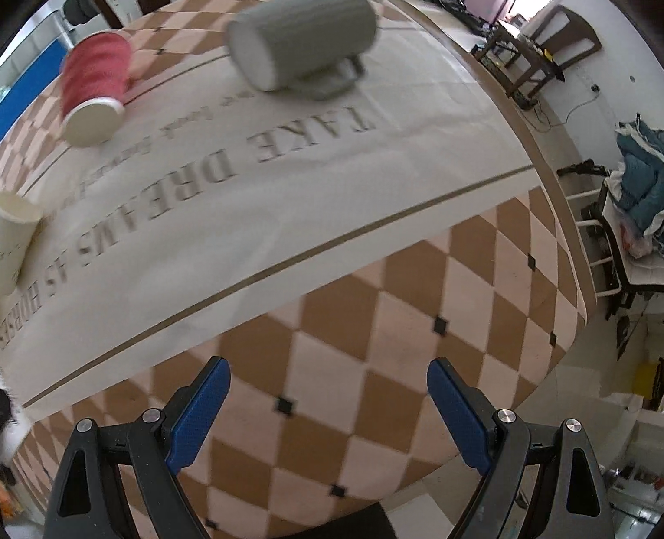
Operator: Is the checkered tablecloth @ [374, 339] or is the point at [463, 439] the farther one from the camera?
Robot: checkered tablecloth @ [374, 339]
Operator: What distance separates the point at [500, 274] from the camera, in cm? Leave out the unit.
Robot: 19.4
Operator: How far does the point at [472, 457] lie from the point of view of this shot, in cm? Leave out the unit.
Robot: 5.9
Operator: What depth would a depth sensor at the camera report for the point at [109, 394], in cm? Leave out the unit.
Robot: 13.9
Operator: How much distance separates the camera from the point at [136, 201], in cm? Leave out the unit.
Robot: 16.3
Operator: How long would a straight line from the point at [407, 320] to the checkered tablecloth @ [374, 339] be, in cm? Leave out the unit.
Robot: 2.7
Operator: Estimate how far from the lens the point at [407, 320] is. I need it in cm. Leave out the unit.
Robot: 17.8
